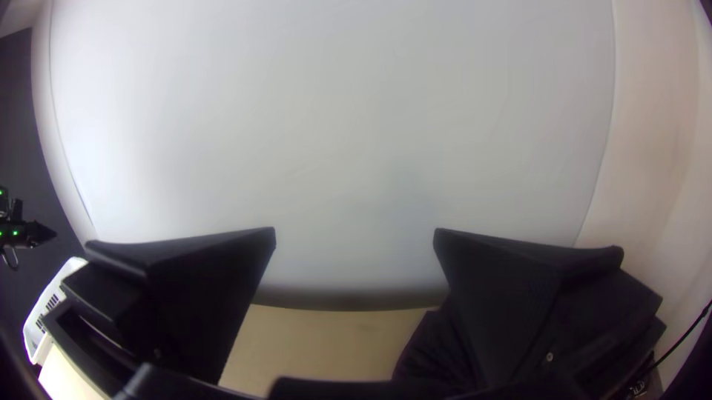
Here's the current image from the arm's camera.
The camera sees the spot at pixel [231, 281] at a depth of 7 cm.
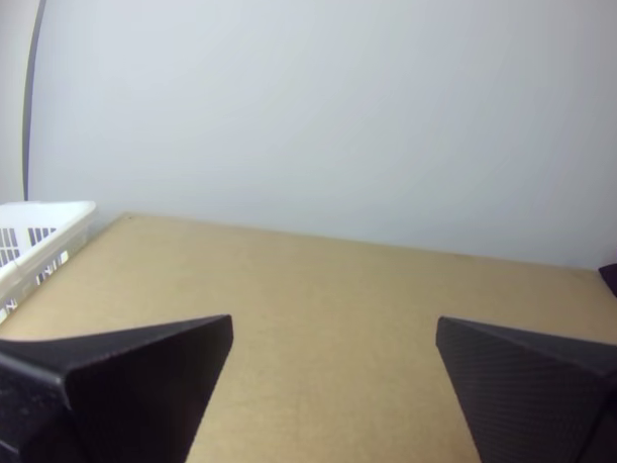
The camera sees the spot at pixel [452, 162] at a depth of 66 cm.
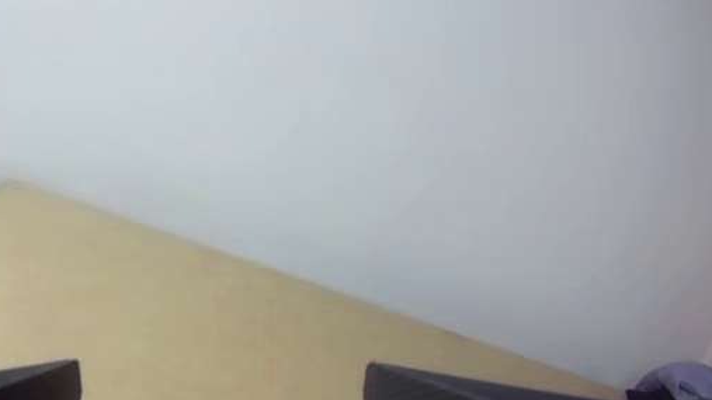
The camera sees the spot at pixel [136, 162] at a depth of 62 cm.
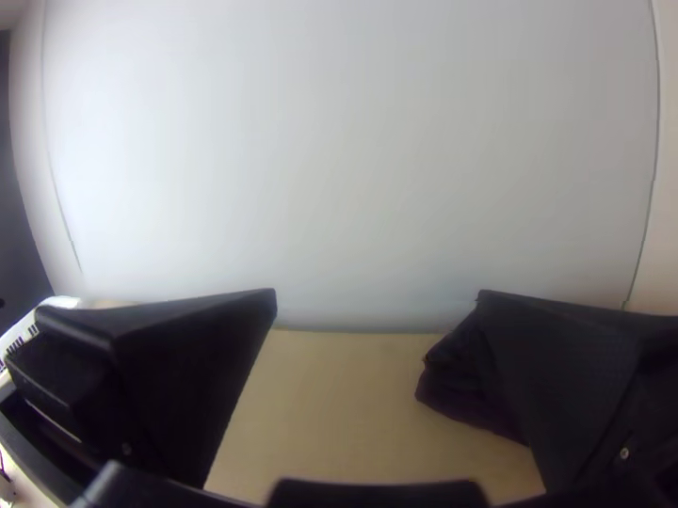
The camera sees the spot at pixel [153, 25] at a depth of 54 cm.
